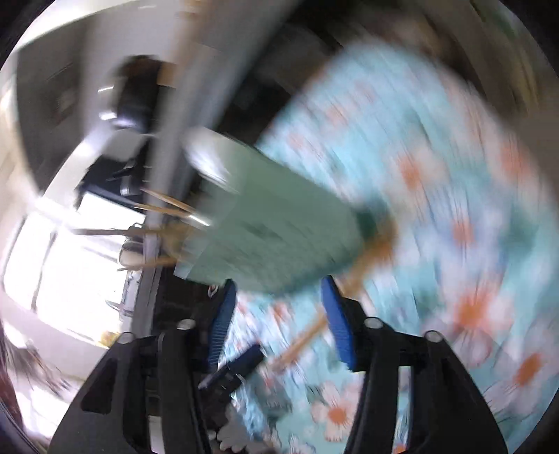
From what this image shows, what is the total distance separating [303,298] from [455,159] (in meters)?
0.222

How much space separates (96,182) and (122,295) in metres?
0.934

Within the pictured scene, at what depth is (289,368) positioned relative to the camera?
227mm

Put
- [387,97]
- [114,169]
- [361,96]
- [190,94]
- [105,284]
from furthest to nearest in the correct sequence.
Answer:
[105,284], [114,169], [190,94], [361,96], [387,97]

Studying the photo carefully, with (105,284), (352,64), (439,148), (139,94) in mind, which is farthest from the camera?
(105,284)

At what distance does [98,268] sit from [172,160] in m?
1.670

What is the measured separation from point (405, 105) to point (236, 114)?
78.9 centimetres

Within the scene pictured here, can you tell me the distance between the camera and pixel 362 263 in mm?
191

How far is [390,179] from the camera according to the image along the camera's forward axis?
0.179 m

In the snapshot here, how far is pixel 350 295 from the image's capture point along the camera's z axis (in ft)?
0.632

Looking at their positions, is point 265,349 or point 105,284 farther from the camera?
point 105,284

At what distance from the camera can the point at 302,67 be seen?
41.7 cm

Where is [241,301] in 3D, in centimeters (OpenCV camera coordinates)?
(-6.5, 13.1, 37.9)

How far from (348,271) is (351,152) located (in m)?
0.139

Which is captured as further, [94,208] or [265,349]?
[94,208]

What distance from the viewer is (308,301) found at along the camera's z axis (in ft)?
0.793

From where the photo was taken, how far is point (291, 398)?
20.2 cm

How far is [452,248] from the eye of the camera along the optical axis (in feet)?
0.378

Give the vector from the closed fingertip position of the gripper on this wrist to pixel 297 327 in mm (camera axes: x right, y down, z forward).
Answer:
(24, 81, 112)

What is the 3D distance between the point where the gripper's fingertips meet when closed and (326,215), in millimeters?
68

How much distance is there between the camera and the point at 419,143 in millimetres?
152

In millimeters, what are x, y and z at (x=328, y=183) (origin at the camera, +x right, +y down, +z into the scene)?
(67, -62, 271)

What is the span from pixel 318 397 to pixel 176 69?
0.551 meters

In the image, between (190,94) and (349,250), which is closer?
(349,250)

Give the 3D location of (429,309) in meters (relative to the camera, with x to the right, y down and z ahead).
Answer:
(0.112, 0.058, 0.120)

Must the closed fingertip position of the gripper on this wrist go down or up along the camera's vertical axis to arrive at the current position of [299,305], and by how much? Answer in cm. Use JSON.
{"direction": "down", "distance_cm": 5.6}

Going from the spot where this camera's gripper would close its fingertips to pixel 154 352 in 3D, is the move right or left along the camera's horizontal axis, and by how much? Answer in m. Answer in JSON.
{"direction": "left", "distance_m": 0.048}
